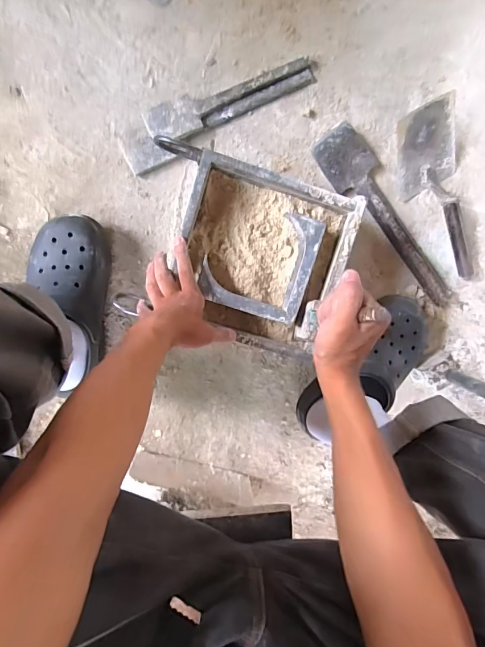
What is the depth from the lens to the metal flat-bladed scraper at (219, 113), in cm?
62.4
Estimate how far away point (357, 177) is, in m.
0.647
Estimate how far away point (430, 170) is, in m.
0.603
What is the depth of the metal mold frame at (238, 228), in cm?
54.5
